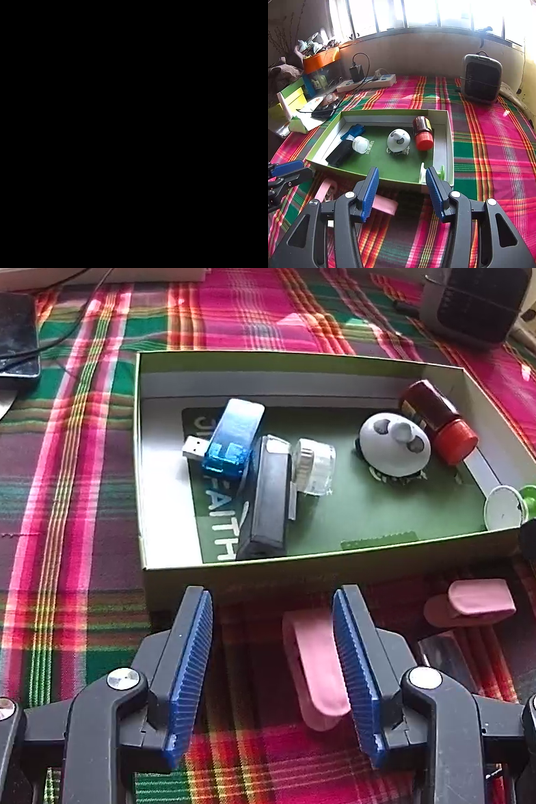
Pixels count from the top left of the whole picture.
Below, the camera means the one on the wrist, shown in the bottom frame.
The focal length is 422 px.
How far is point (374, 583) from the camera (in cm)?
19.3
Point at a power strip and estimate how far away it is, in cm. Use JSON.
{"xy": [114, 270], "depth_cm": 36.5}
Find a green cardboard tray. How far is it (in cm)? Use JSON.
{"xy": [339, 565], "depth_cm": 16.8}
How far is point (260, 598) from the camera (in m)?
0.175
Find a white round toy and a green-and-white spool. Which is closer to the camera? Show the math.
White round toy: pixel (394, 442), depth ≈ 24.4 cm
Green-and-white spool: pixel (517, 504), depth ≈ 21.0 cm
Depths: 21.0 < 24.4
Answer: green-and-white spool
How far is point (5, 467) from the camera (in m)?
0.202
